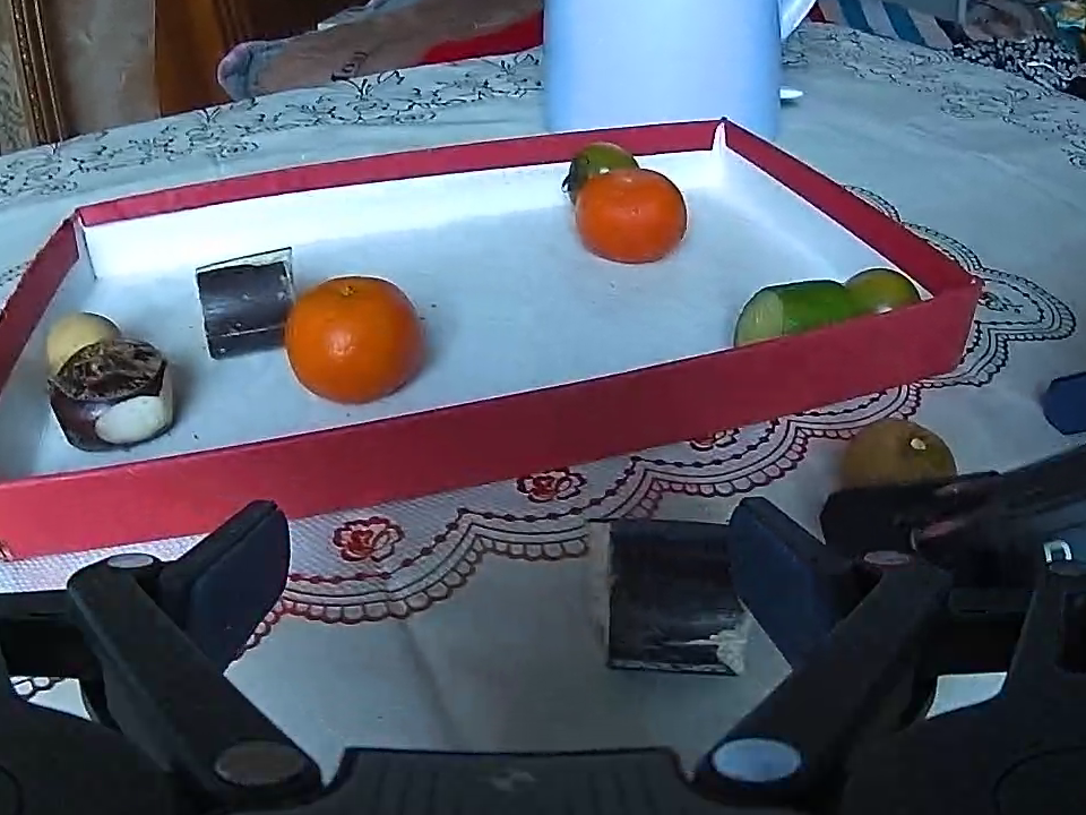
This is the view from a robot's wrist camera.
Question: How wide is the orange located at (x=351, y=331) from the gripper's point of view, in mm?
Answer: 43 millimeters.

